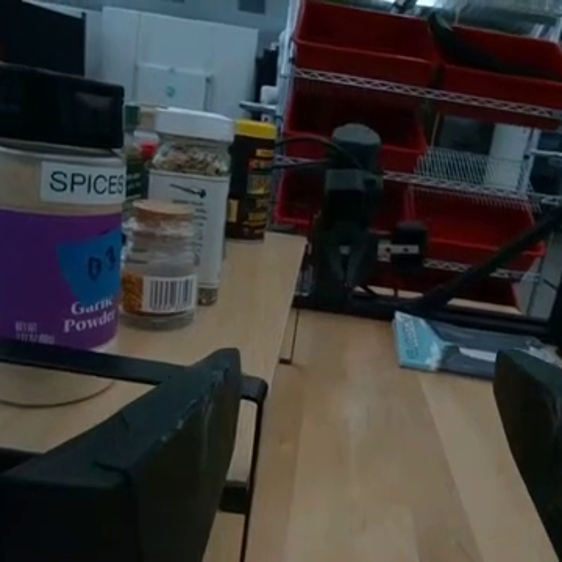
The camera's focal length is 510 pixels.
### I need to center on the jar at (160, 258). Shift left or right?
It's left for the jar at (160, 258).

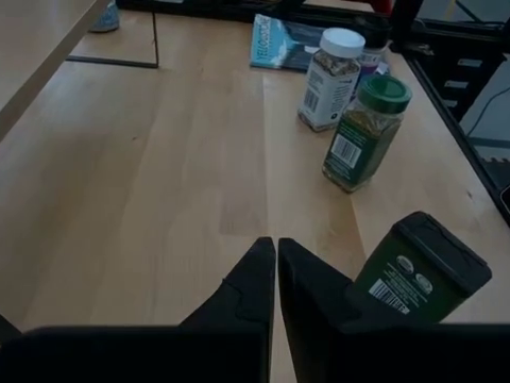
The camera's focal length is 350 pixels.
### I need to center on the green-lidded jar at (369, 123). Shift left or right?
It's right for the green-lidded jar at (369, 123).

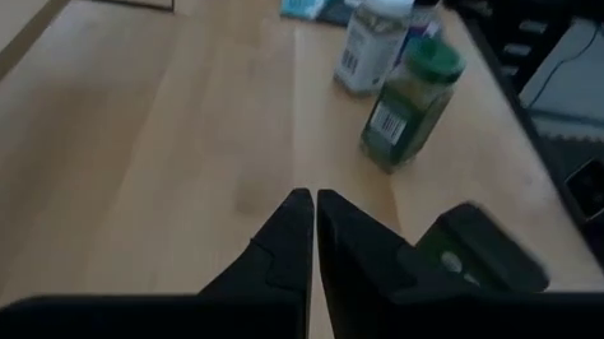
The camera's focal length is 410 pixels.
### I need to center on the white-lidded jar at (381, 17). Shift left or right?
It's right for the white-lidded jar at (381, 17).

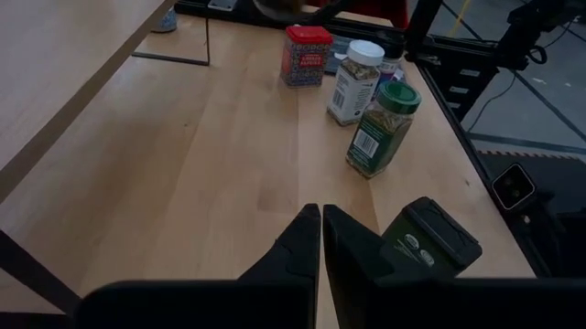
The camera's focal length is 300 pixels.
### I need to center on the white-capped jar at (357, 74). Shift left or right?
It's right for the white-capped jar at (357, 74).

